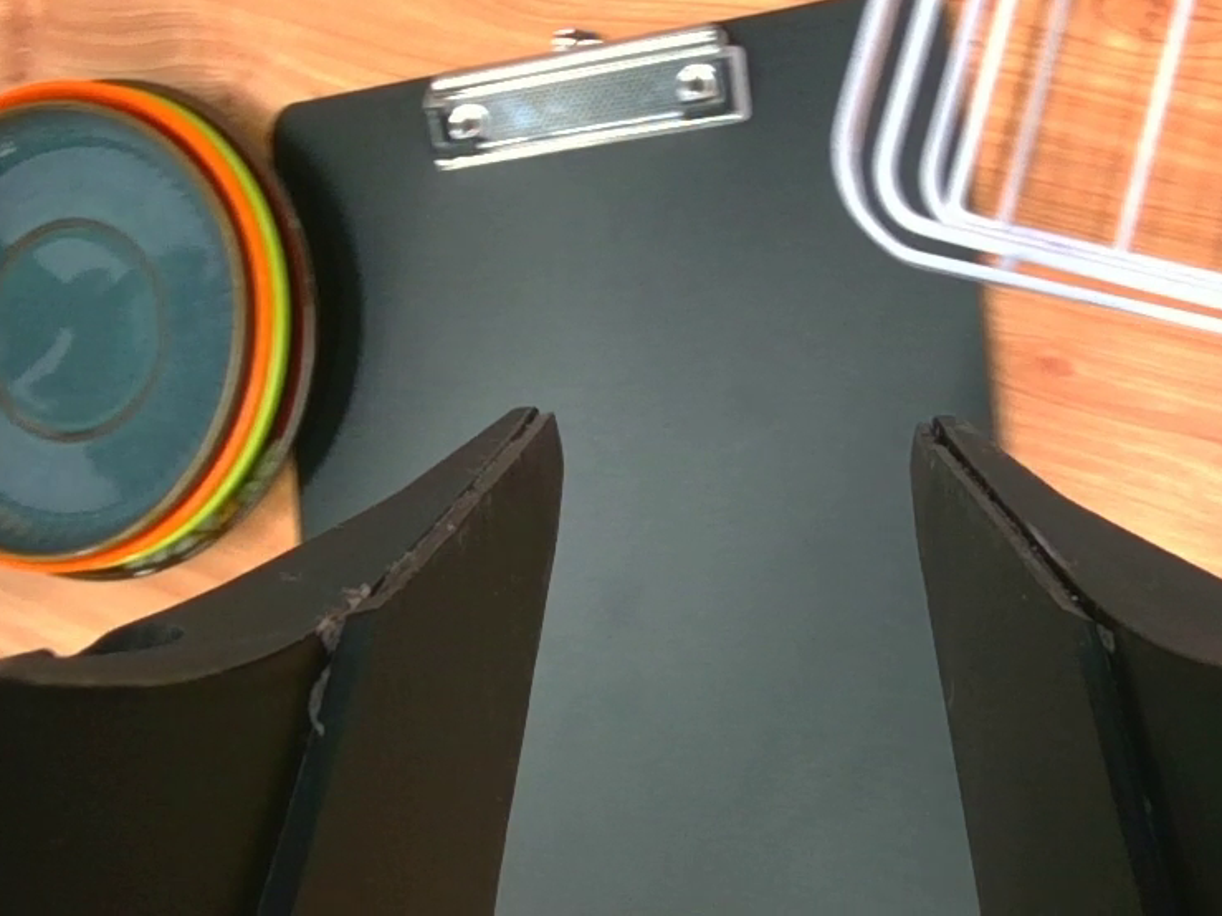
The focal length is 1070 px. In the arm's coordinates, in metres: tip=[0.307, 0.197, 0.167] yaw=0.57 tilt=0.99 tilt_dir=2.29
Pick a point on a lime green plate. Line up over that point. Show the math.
Lime green plate: pixel (280, 308)
Spot straight below the gripper: (853, 426)
Gap right in the picture ≈ -0.167 m
Gap up in the picture ≈ 0.034 m
Picture right, in the arm's axes = (cos(yaw), sin(yaw)) = (cos(0.57), sin(0.57)) = (0.842, 0.540)
Picture up, in the arm's axes = (-sin(yaw), cos(yaw)) = (-0.540, 0.842)
Move = gap right × picture right + gap up × picture up = -0.167 × (0.842, 0.540) + 0.034 × (-0.540, 0.842) = (-0.159, -0.062) m
Goal = tip + move = (0.307, 0.197) + (-0.159, -0.062) = (0.148, 0.135) m
Length of the move = √((-0.159)² + (-0.062)²) = 0.171 m
Lined up to begin with (within 0.02 m)? 0.171 ≥ 0.02, so no
